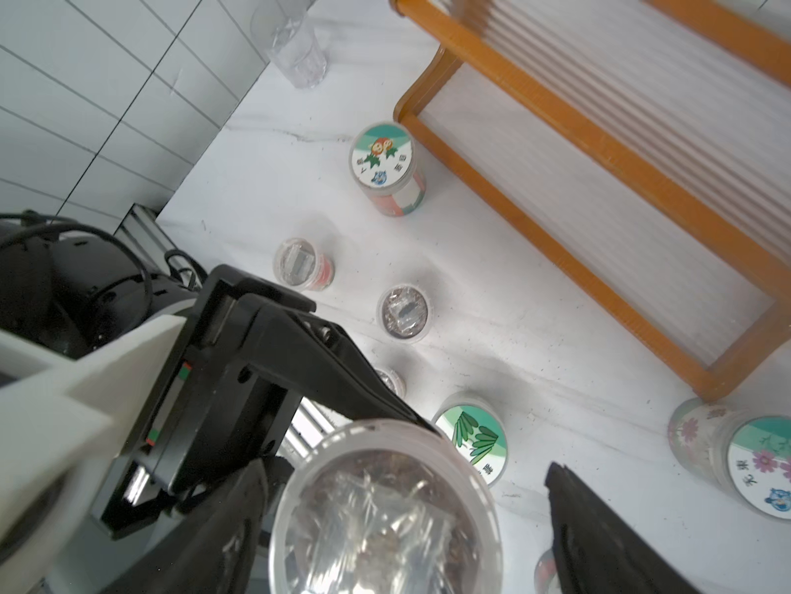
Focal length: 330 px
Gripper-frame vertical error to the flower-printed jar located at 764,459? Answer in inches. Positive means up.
-6.0
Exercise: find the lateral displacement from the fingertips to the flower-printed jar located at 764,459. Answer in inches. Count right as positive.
12.0
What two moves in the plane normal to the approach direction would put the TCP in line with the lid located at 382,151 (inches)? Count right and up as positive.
-1.1, 2.2
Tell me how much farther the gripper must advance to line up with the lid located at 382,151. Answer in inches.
14.4
